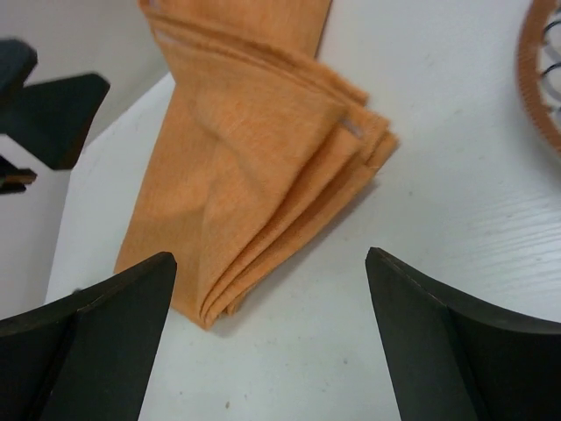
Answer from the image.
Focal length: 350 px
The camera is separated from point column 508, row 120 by 0.220 metres.
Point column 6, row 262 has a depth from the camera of 0.703 metres.
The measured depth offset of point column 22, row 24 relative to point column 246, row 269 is 0.201 metres.
